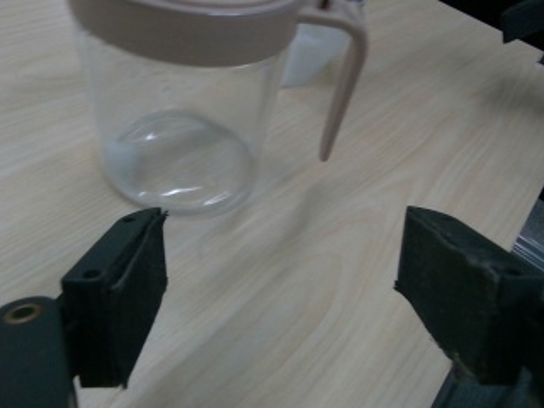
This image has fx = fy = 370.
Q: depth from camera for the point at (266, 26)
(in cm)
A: 9.9
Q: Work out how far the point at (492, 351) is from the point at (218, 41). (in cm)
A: 9.2
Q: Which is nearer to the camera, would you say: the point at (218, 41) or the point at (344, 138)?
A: point at (218, 41)
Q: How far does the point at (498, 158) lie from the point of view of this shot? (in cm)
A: 24.8
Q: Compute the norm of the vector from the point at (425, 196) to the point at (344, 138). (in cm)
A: 5.8
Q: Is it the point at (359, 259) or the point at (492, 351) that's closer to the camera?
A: point at (492, 351)
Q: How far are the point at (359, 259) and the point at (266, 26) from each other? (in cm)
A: 11.1
